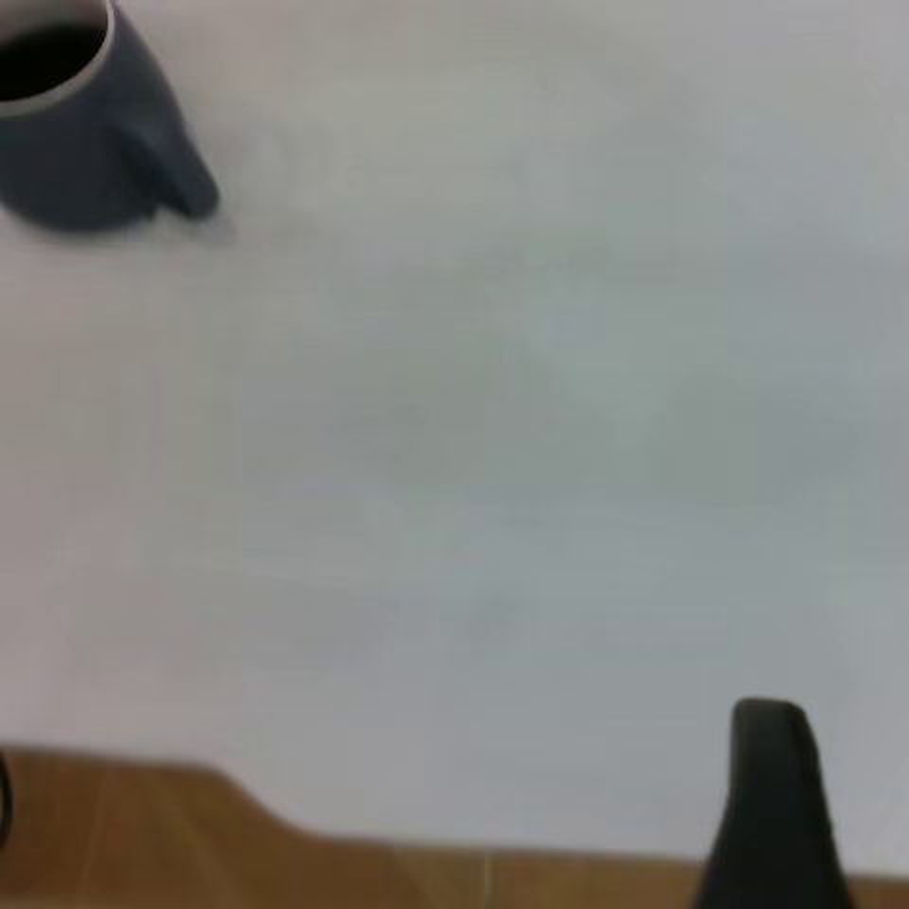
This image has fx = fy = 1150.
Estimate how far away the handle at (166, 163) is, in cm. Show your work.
Physical size ≈ 3.0 cm
Edges: (137, 181), (194, 147)
Size in the image = √((194 − 137)² + (181 − 147)²) = 66 px
Depth = focal length × physical size ÷ size in the image = 1150 × 3.0 ÷ 66 = 52.3 cm
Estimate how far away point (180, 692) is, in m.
0.452
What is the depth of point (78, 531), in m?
0.475
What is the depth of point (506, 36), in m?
0.578
